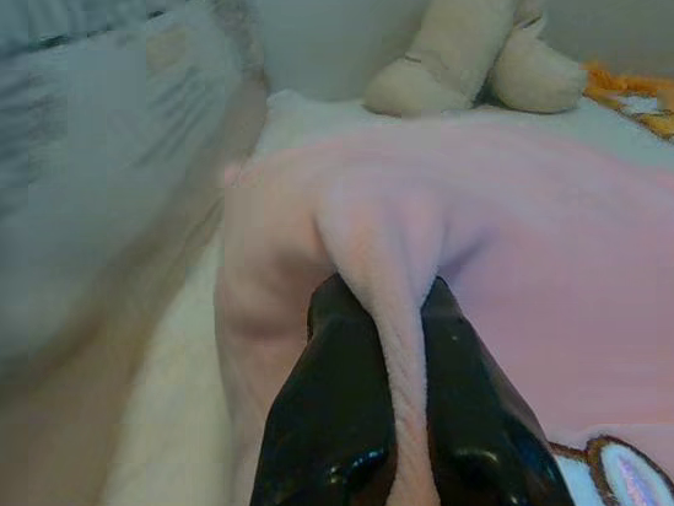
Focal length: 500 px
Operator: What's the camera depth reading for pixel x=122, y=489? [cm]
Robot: 31.9 centimetres.
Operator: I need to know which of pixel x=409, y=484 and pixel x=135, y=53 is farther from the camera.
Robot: Pixel x=135, y=53.
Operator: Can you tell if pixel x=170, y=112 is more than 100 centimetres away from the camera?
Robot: No.
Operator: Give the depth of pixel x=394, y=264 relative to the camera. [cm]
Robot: 7.4 centimetres.
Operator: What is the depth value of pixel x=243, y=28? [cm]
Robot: 100.5 centimetres.
